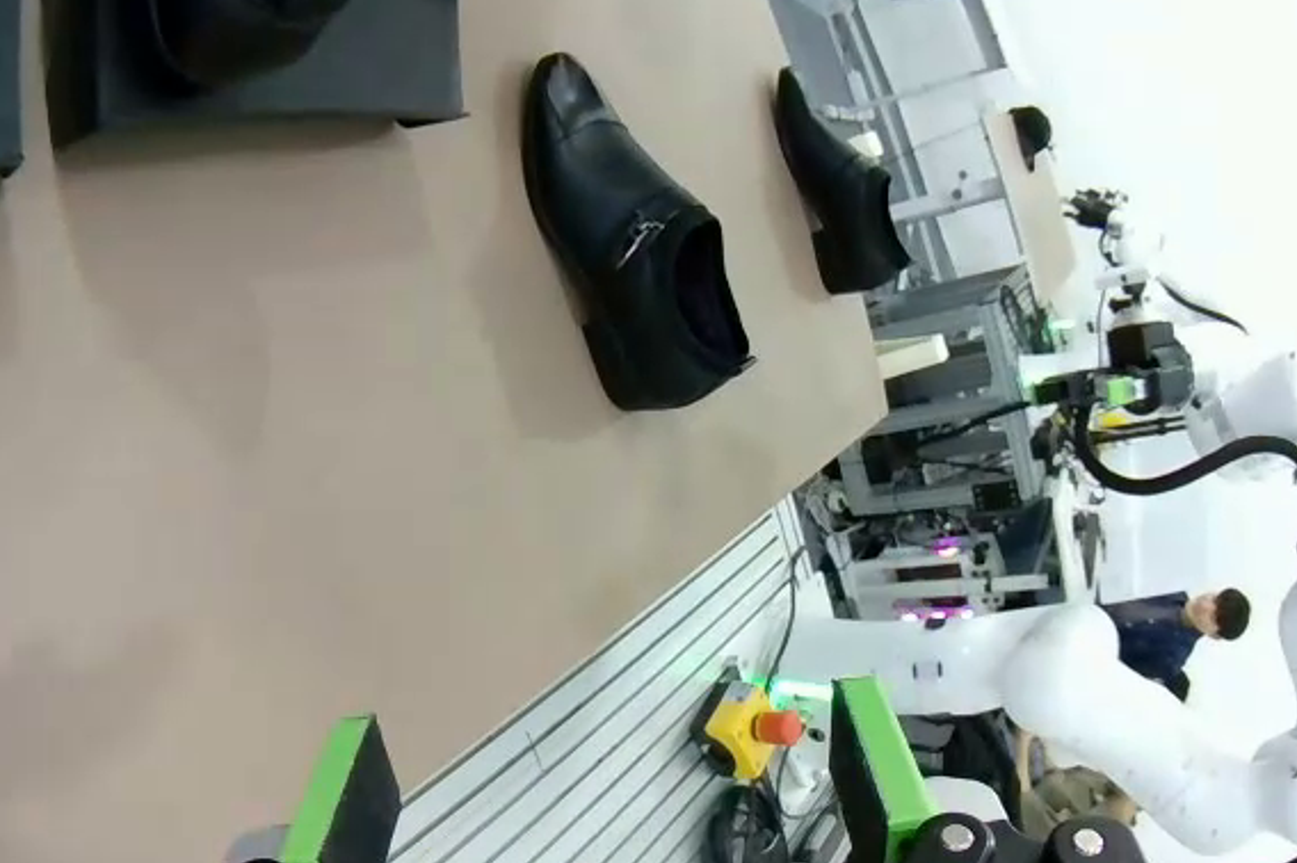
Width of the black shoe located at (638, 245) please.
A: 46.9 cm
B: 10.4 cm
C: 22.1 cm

B

